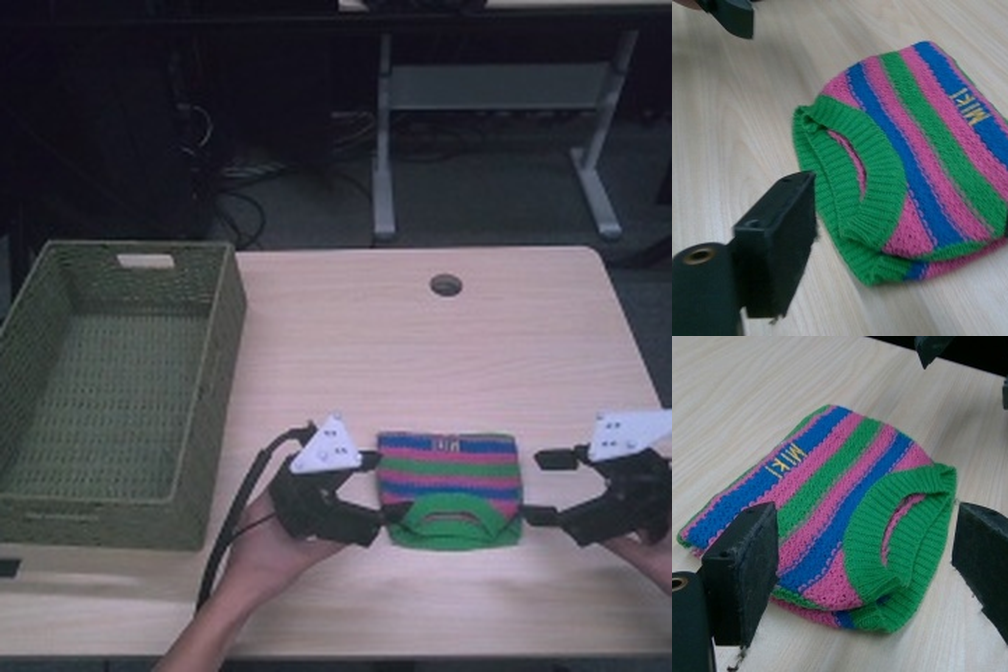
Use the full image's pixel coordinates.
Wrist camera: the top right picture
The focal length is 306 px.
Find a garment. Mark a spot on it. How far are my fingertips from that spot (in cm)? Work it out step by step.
Where the fingertips would meet: pixel (905, 185), depth ≈ 11.2 cm
Garment: pixel (929, 147), depth ≈ 19.4 cm
Forward = object depth − fingertip depth = 19.4 − 11.2 = 8.2 cm
Right of the fingertips ≈ 2.1 cm
Down from the fingertips ≈ -1.9 cm
Total distance = √(forward² + right² + down²) = √(8.2² + 2.1² + (-1.9)²) = 8.7 cm
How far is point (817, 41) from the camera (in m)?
0.299
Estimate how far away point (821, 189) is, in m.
0.196
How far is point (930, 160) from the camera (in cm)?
18.8
